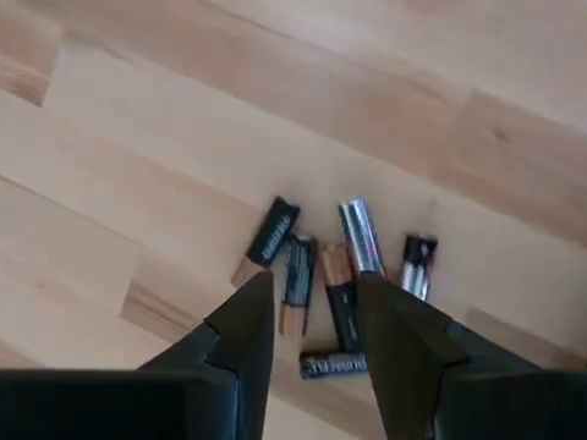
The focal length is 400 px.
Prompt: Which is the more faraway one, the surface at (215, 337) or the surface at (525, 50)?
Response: The surface at (525, 50) is farther.

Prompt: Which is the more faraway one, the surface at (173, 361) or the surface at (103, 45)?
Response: The surface at (103, 45) is farther.

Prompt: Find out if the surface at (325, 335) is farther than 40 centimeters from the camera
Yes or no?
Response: No.

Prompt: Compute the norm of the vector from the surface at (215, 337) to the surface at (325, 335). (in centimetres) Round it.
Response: The distance is about 14 centimeters.

